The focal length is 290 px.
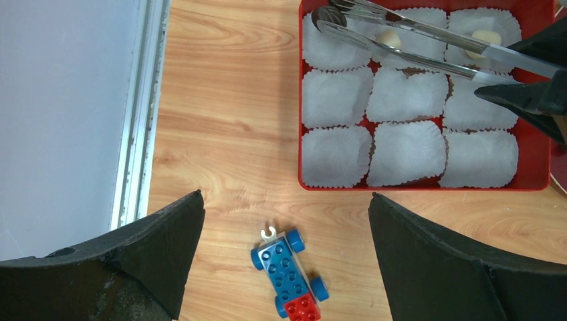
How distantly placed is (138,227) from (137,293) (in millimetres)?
21

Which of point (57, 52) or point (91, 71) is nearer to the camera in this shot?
point (57, 52)

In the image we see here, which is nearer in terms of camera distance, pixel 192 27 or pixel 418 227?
pixel 418 227

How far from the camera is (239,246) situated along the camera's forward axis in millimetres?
360

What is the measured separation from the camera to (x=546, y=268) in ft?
0.186

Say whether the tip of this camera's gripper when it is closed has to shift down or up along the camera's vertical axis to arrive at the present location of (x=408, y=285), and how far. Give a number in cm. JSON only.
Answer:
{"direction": "down", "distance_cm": 2.5}

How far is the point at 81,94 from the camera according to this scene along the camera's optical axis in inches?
13.06

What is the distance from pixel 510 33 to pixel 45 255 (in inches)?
22.68

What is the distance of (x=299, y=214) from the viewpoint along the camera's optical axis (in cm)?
35.5

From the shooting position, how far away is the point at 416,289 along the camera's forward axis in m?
0.095

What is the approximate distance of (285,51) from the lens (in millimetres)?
350

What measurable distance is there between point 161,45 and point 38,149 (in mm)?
191

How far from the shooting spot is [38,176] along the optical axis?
11.58 inches

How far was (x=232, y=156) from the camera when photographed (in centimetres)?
35.7

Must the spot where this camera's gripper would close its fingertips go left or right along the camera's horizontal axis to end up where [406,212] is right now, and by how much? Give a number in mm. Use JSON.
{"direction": "right", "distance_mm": 47}

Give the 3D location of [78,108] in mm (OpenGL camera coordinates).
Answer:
(-243, 64, -330)

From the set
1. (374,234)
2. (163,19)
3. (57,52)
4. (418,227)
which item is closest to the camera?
(418,227)

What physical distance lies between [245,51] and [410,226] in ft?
1.027

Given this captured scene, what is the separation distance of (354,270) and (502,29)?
32.7cm

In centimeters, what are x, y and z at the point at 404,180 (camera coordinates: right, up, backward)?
(13.1, -2.0, -32.6)

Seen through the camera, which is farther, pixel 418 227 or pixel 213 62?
pixel 213 62

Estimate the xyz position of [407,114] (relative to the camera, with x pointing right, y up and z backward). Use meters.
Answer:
(0.134, 0.056, -0.326)

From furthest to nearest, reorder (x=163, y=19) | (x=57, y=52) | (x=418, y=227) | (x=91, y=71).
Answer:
(x=163, y=19) → (x=91, y=71) → (x=57, y=52) → (x=418, y=227)

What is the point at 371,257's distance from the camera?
0.352 metres

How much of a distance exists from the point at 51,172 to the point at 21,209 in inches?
1.77

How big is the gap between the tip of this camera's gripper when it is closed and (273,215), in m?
0.213

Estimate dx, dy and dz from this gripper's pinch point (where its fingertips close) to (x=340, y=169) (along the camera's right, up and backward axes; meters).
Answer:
(0.060, 0.010, -0.180)
